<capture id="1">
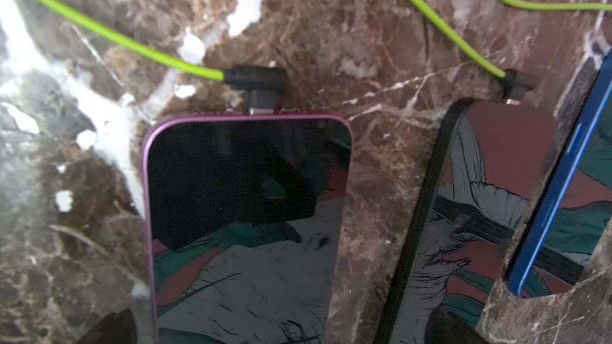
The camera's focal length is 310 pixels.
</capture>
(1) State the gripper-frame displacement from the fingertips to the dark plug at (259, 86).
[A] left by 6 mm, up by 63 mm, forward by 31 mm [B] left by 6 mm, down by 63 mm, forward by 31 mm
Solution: [A]
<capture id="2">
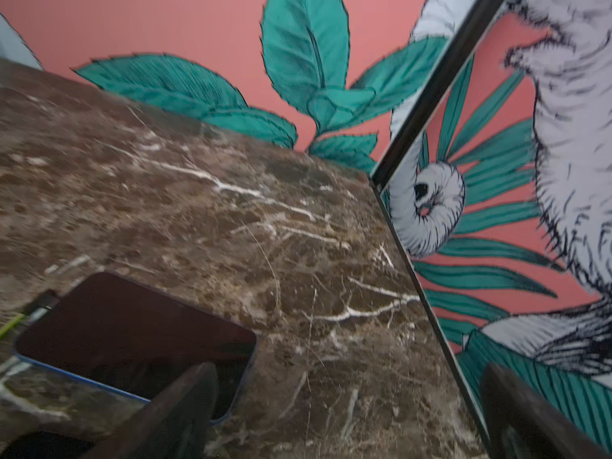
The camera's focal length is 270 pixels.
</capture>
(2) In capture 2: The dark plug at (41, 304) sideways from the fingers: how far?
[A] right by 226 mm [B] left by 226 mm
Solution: [B]
